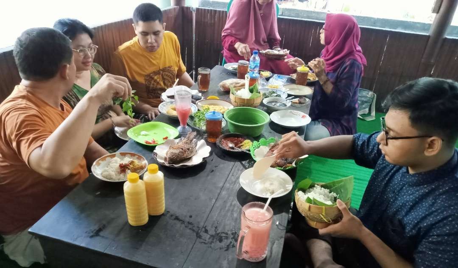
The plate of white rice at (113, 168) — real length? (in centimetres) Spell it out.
Nineteen centimetres.
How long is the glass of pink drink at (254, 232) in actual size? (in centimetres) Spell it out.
Sixteen centimetres.
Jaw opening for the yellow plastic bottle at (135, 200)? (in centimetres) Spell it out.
Six centimetres.
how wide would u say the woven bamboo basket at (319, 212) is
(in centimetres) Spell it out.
Fourteen centimetres.
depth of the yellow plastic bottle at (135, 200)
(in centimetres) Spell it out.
Ninety-nine centimetres.
